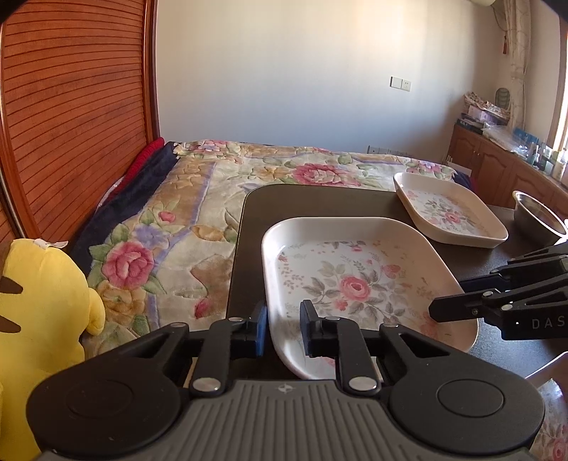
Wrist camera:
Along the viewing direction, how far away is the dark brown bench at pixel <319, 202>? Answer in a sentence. I'd say 291 mm.
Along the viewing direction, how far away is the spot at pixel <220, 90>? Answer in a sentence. I'd say 1612 mm.
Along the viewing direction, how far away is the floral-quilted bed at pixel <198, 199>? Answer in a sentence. I'd say 737 mm.
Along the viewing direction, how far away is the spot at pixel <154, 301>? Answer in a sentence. I'd say 448 mm.
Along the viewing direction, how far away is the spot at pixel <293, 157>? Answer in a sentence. I'd say 1125 mm.
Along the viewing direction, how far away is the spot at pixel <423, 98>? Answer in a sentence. I'd say 1633 mm.
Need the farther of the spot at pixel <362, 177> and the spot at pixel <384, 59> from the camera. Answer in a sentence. That would be the spot at pixel <384, 59>.
